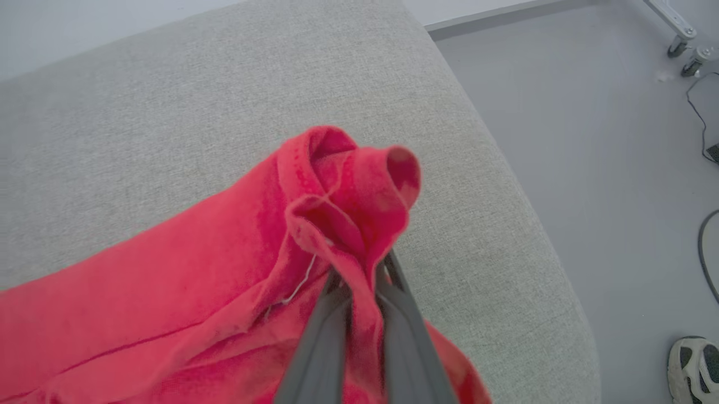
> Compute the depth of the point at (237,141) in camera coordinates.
22.5 centimeters
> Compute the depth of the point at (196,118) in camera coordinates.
23.5 centimeters
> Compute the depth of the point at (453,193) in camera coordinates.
20.9 centimeters
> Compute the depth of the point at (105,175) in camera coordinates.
21.4 centimeters
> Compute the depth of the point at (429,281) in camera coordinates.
18.5 centimeters
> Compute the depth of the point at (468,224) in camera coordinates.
20.0 centimeters
